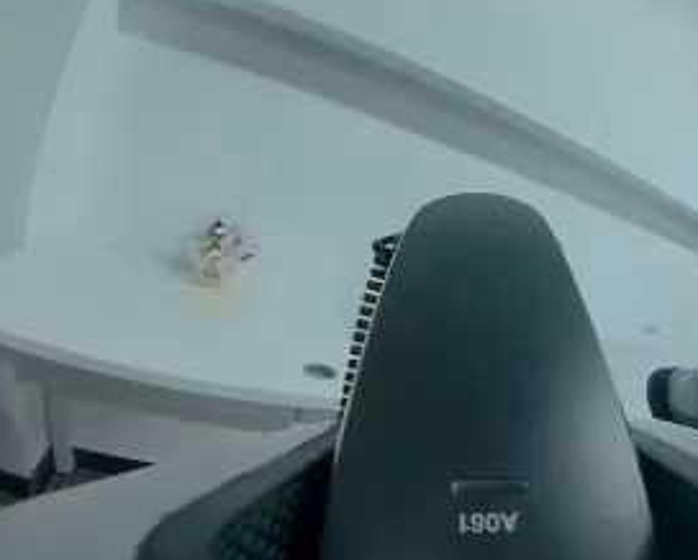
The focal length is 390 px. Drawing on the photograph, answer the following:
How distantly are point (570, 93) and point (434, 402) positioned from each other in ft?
4.242

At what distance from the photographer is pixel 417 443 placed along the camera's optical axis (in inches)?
3.14

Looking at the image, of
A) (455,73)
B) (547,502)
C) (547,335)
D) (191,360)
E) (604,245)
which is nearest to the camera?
(547,502)

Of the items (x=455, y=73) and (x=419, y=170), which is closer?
(x=455, y=73)

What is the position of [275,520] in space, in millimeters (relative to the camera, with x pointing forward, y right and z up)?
(76, -17, -48)

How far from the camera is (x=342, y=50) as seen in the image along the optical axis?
1.019m

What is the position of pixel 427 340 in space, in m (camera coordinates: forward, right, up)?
(0.098, 0.019, -0.016)

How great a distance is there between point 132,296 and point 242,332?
0.964 ft

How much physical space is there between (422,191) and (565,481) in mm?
1169

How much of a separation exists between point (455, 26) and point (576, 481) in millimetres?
1138

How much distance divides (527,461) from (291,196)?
3.621ft

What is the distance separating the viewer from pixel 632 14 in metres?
0.950

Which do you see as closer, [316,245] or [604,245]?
[316,245]

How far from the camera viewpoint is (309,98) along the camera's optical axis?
1052mm

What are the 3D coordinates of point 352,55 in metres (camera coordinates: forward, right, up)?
(1.030, -0.018, 0.643)

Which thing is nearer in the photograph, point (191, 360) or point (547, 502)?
point (547, 502)

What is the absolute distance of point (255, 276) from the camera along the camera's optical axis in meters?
1.162

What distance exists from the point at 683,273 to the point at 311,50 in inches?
78.41

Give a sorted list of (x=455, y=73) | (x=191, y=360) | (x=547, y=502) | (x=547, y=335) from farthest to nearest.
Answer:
1. (x=191, y=360)
2. (x=455, y=73)
3. (x=547, y=335)
4. (x=547, y=502)

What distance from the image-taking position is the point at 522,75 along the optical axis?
96.5cm

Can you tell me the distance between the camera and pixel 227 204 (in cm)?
109.9

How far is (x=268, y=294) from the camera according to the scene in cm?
108.9

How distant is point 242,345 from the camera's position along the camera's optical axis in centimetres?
109.5
